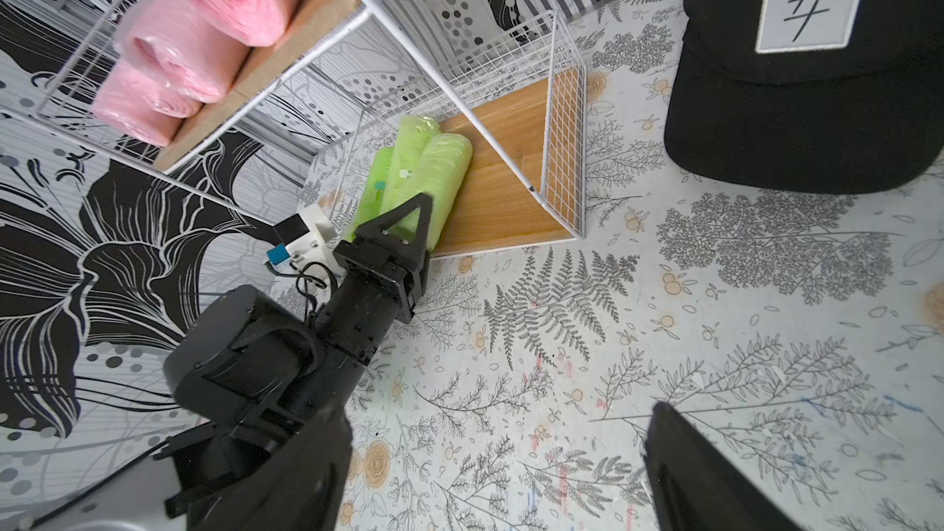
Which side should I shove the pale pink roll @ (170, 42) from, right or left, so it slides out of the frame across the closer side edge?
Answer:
right
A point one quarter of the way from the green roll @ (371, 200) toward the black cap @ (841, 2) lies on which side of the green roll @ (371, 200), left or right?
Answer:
right
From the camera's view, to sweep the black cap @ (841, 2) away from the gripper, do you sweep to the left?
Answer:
no
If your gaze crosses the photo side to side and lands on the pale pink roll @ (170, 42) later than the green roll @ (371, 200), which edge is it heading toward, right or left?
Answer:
left
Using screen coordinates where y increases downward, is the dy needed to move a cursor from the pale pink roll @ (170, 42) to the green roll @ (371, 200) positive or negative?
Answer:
positive
